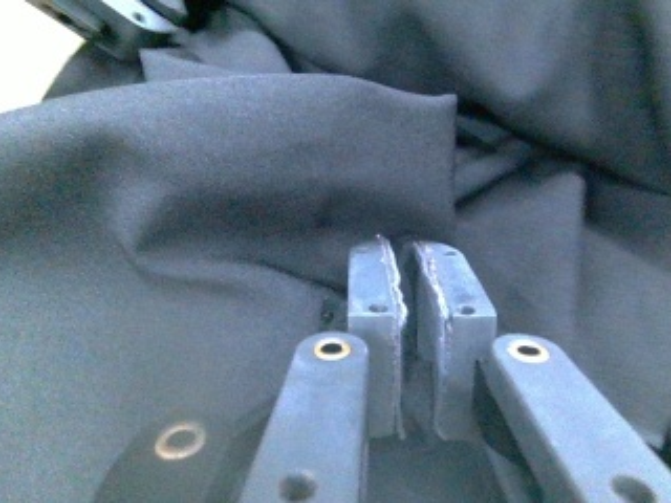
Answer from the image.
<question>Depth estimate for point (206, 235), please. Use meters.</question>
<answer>0.114 meters.</answer>
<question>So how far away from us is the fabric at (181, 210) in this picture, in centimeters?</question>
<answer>10.7 centimeters.</answer>
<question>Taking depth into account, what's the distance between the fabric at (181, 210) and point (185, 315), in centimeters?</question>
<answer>2.6 centimeters.</answer>
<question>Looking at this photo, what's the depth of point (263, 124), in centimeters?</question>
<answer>10.2 centimeters.</answer>
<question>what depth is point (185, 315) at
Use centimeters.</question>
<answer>11.3 centimeters.</answer>
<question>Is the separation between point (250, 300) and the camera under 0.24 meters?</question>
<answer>Yes.</answer>
